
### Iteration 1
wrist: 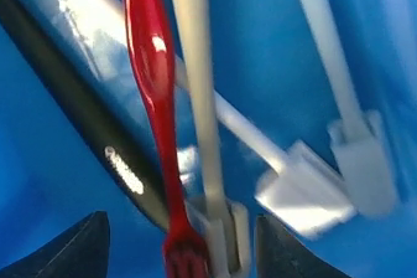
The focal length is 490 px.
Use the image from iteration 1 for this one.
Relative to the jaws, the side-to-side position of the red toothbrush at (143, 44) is 10 millimetres to the left.

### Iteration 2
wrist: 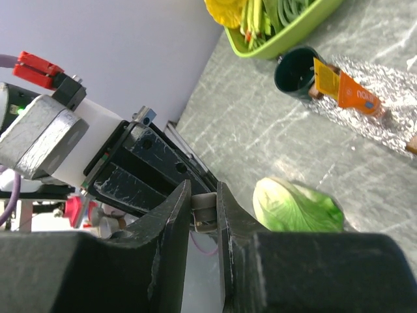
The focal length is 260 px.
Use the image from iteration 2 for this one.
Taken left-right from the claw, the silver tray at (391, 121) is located 297 millimetres to the right.
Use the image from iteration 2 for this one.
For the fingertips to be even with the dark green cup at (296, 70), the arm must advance 381 millimetres.
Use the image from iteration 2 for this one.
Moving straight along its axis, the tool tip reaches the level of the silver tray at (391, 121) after 231 millimetres.
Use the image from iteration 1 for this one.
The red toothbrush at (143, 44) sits 139 millimetres from the camera.
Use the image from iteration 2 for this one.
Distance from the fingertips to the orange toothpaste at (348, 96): 278 millimetres.
